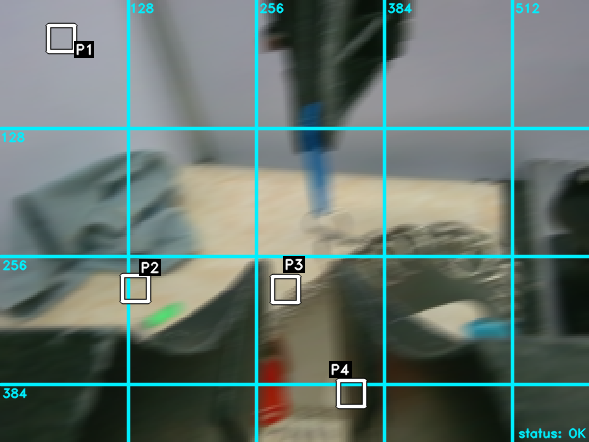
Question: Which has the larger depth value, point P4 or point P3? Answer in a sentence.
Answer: In terms of distance to the camera, between point P4 and point P3 the larger belongs to point P3.

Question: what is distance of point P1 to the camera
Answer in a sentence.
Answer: Looking through the camera, point P1 is about 60.2 centimeters away.

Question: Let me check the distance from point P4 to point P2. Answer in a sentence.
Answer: The estimated distance from point P2 to point P4 is 54.6 centimeters.

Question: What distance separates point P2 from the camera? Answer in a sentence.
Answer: The camera's distance to point P2 comes out to 55.8 centimeters.

